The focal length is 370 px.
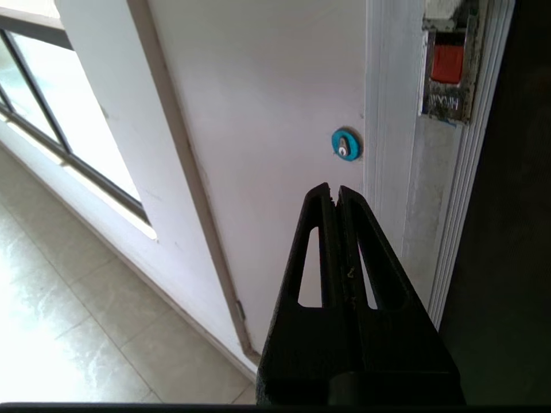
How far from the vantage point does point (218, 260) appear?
1.101 m

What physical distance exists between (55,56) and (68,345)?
1227 millimetres

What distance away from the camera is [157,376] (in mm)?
1547

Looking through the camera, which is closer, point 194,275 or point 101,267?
point 194,275

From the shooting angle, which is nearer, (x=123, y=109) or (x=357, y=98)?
(x=357, y=98)

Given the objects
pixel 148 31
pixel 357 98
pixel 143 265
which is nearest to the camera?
pixel 357 98

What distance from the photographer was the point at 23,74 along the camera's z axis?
1892 mm

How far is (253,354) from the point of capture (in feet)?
4.511

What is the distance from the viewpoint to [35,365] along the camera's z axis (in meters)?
1.680

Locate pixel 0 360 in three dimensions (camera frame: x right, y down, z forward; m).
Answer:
(-1.212, 0.683, 1.730)

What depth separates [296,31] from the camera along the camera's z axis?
0.486 m

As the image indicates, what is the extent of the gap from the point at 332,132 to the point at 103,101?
0.817 metres

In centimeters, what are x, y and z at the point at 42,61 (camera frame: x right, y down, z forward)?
(-96.3, -60.0, 160.7)

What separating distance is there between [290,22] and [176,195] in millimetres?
656

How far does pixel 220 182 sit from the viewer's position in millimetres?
875

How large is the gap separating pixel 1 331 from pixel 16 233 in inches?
31.90

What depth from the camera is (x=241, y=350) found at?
136.8cm

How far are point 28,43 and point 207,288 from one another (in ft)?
4.194

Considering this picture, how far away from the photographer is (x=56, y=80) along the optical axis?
158.2cm

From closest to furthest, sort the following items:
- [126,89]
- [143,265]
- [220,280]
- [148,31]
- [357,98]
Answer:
[357,98]
[148,31]
[126,89]
[220,280]
[143,265]

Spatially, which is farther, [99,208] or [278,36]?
[99,208]

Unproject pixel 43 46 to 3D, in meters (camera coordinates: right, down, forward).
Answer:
(-0.880, -0.610, 1.475)

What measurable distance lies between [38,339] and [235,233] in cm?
139.8
